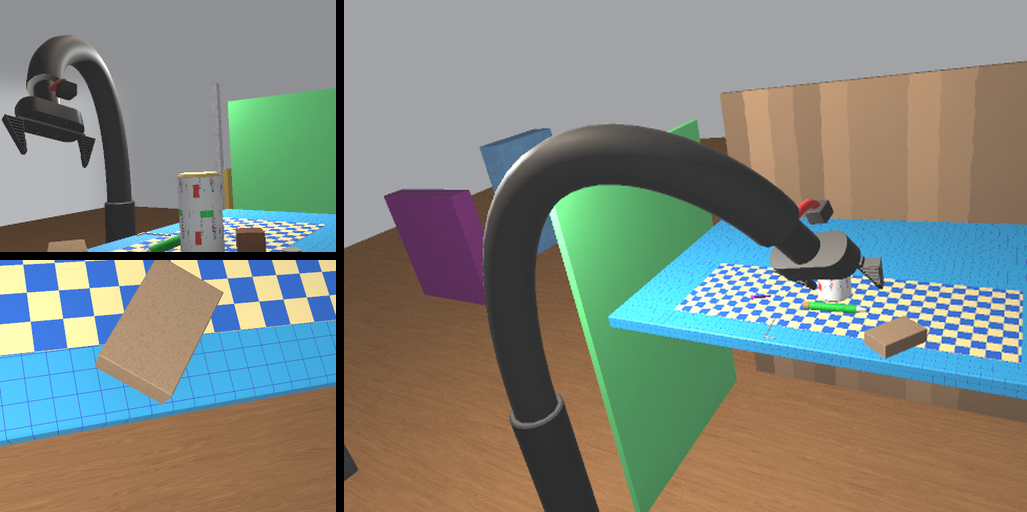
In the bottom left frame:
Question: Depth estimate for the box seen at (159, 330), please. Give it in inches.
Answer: It's 10 in away.

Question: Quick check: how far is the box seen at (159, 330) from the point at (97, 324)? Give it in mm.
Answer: Just about 49 mm.

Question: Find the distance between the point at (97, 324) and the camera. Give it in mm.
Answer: It's roughly 279 mm from the lens.

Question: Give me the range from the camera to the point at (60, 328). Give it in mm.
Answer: Roughly 271 mm from the viewpoint.

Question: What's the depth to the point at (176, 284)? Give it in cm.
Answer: 27 cm from the camera.

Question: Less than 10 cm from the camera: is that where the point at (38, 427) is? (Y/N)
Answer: N.

